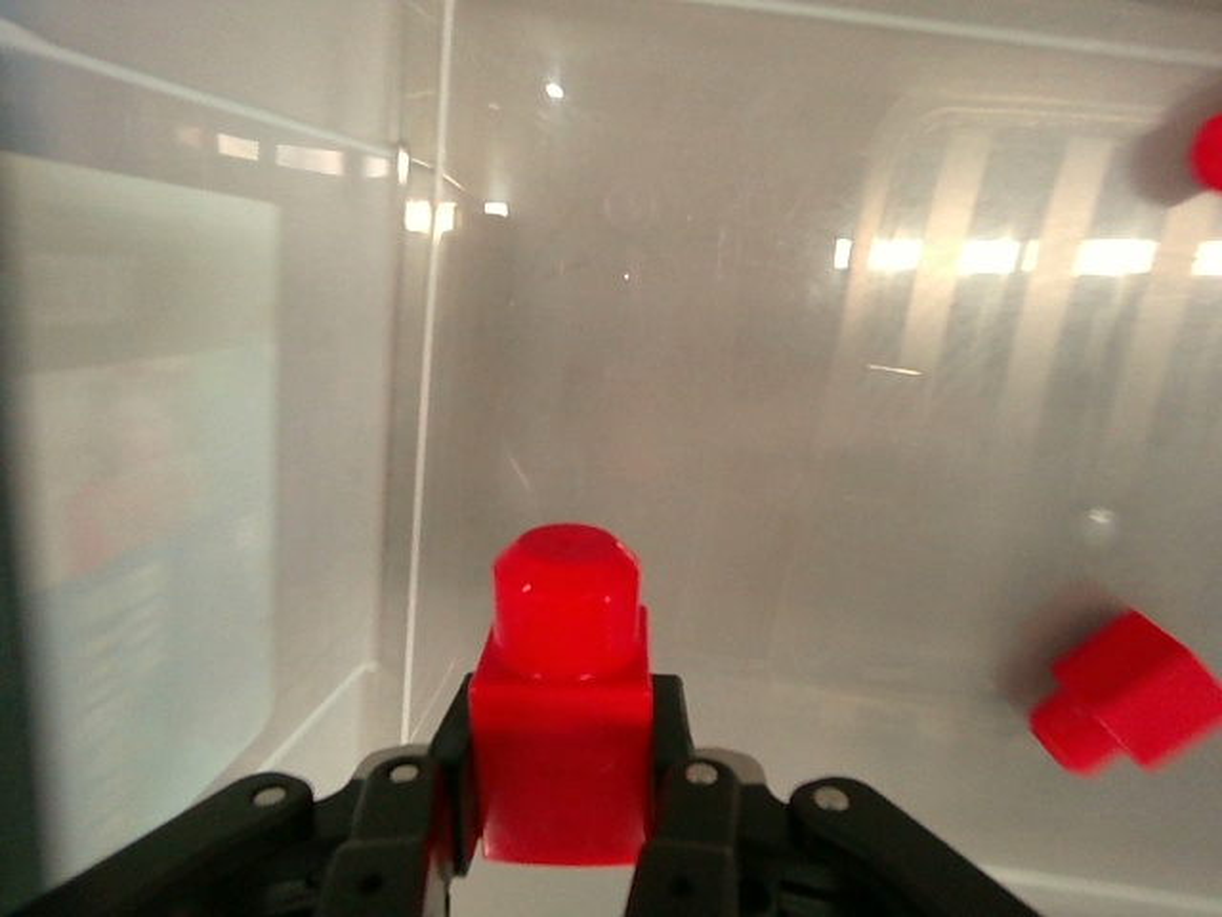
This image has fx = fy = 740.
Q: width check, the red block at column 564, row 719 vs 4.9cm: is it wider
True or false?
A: False
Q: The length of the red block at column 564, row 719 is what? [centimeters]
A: 6cm
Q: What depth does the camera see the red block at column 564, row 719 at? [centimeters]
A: 12cm
